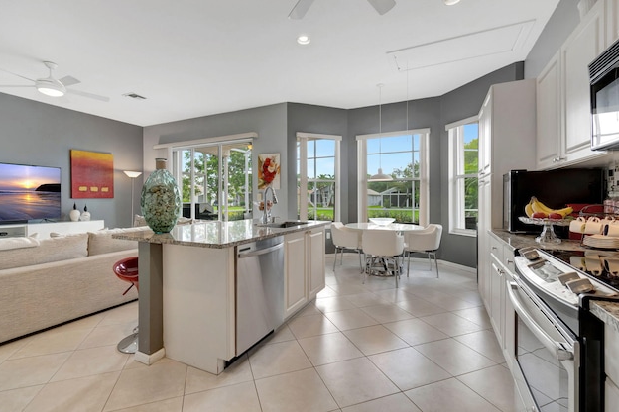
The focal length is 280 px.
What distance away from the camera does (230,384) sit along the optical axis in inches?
71.5

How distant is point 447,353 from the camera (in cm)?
217

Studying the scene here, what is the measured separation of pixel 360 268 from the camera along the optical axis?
4.45m

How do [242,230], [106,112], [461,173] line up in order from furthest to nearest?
[106,112] > [461,173] > [242,230]

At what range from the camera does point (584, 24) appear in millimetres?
1641

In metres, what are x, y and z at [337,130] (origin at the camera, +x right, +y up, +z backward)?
(0.56, 1.50, -5.58)

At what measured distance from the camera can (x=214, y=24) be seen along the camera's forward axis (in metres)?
2.83

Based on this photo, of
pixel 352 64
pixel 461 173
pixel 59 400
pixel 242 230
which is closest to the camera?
pixel 59 400

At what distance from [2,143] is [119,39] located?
3.52 m

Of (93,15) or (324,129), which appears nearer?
(93,15)

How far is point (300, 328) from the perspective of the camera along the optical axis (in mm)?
2603

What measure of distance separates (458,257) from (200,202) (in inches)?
209

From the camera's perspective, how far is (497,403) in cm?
163

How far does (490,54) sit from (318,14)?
2.29m

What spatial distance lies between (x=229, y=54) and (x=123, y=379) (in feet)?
11.1

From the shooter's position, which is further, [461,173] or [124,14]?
[461,173]

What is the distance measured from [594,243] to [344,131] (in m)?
4.50

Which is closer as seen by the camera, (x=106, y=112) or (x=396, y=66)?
(x=396, y=66)

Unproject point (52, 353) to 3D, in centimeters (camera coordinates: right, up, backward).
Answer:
(-194, -111, -216)

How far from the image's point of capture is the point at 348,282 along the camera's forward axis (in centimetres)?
397

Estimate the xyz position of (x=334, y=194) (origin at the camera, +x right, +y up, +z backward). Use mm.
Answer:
(505, 227, -5608)

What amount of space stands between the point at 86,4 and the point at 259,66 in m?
1.82

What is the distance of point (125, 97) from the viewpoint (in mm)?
4871
